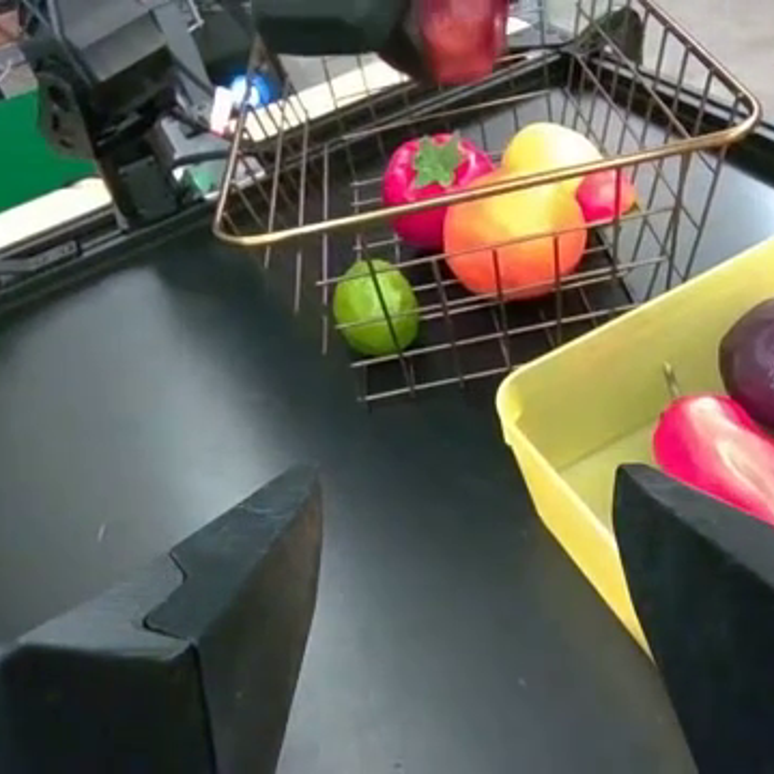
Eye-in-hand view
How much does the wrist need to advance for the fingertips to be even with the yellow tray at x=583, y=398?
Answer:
about 17.9 centimeters
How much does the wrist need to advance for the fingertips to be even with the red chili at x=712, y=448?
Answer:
about 14.9 centimeters
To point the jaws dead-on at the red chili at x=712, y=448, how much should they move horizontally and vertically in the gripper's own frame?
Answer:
10.2 centimeters to the right, 6.4 centimeters down
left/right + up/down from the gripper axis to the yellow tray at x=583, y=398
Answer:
5.7 centimeters to the right, 5.5 centimeters down
